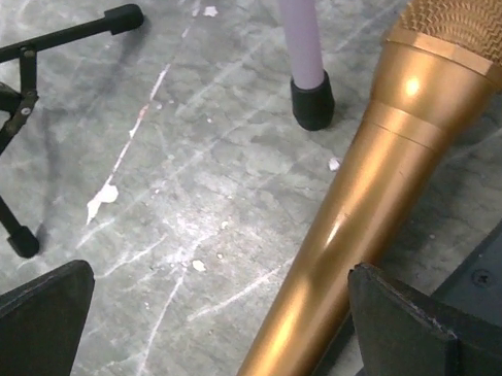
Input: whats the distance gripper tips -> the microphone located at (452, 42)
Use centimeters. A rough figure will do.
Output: 11 centimeters
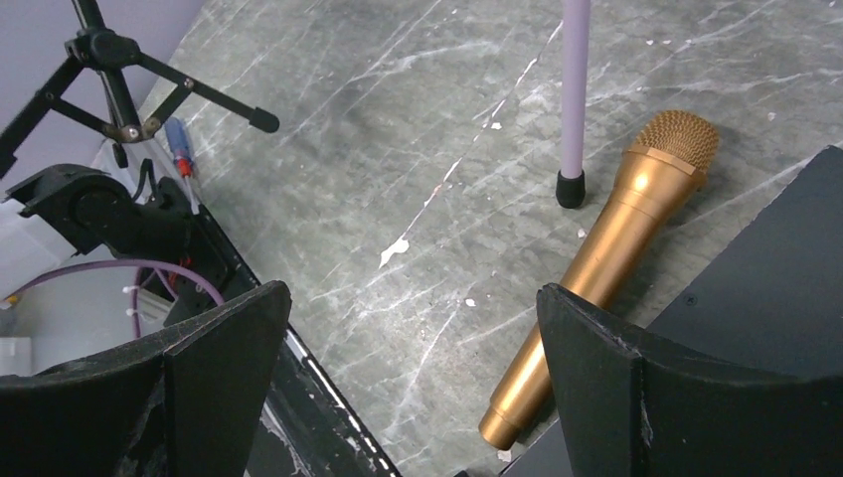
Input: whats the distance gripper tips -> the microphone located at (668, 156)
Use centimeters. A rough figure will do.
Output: 18 centimeters
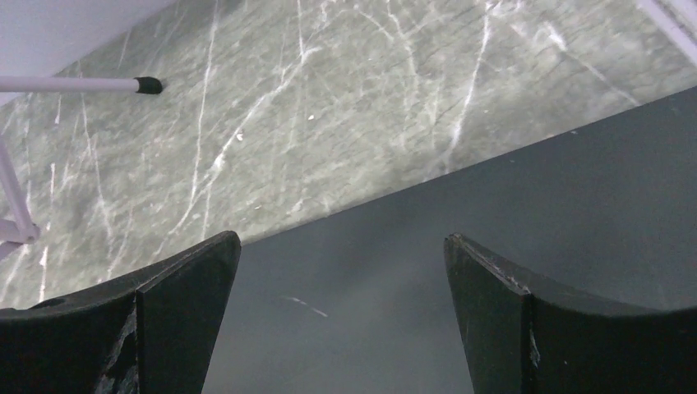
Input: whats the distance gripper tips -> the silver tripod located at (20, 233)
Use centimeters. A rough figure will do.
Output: 37 centimeters
